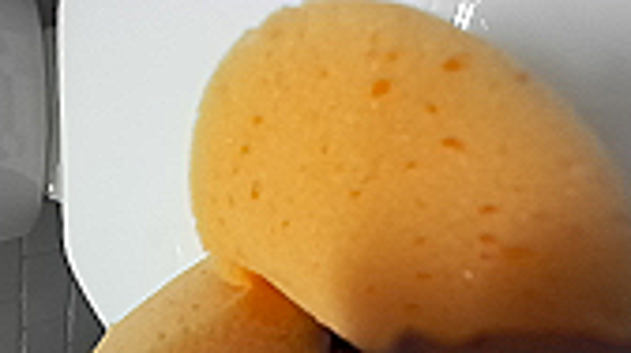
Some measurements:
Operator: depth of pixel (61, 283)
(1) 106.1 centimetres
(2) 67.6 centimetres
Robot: 2
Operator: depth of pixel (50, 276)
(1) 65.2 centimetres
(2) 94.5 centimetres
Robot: 1
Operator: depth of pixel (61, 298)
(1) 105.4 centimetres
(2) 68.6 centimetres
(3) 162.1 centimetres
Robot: 2
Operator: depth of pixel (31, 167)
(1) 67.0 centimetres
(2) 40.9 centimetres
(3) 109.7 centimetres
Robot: 2
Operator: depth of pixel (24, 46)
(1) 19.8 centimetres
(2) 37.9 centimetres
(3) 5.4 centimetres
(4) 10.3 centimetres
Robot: 2
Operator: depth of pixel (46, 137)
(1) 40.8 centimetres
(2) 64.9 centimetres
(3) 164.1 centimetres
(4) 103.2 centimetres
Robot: 1
